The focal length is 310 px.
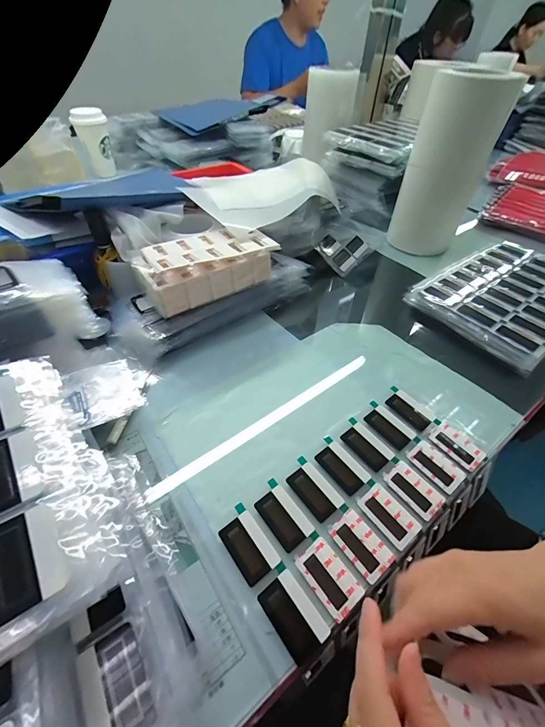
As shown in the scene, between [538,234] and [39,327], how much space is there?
0.995m

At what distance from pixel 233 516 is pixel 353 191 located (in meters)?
0.719

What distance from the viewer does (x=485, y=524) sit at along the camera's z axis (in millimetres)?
478

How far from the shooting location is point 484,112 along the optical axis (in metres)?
0.574

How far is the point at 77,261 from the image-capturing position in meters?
0.488

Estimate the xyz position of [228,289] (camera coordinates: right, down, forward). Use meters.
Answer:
(-0.065, -0.108, 0.457)

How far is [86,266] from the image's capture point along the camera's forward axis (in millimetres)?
496

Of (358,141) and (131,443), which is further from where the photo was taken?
(358,141)

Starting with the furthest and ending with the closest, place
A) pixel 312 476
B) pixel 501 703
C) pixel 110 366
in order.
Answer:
1. pixel 110 366
2. pixel 312 476
3. pixel 501 703

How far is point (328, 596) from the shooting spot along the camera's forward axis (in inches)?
10.26

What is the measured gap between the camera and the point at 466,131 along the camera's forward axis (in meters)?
0.662

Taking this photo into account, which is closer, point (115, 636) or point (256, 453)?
point (115, 636)

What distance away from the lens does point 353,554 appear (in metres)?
0.282

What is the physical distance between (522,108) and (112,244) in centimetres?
181.0

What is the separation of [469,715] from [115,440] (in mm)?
360

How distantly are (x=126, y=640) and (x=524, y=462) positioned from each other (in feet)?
5.063

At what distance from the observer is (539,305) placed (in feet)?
1.654

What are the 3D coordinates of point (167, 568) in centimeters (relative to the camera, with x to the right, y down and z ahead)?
(-8.9, 17.4, 26.6)

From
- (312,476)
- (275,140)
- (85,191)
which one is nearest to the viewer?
(312,476)

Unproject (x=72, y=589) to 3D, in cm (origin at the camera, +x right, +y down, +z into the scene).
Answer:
(-11.6, 13.1, 18.1)

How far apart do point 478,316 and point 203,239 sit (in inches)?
17.32

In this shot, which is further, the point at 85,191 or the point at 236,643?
the point at 85,191

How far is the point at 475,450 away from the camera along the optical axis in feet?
1.157
